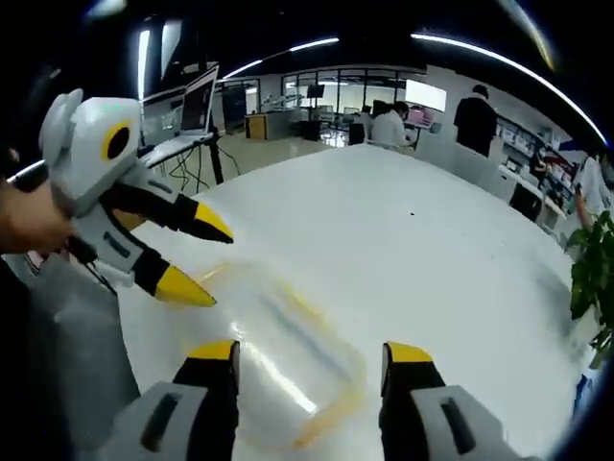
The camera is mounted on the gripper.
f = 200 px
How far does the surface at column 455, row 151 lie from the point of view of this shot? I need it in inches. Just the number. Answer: 28.0
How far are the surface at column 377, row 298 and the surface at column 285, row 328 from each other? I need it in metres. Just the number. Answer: 0.129
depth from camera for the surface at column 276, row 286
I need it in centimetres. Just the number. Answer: 27.6
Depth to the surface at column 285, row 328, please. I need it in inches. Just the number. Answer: 9.0
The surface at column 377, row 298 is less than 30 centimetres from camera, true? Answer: yes
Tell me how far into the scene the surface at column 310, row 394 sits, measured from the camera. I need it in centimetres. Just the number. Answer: 16.7
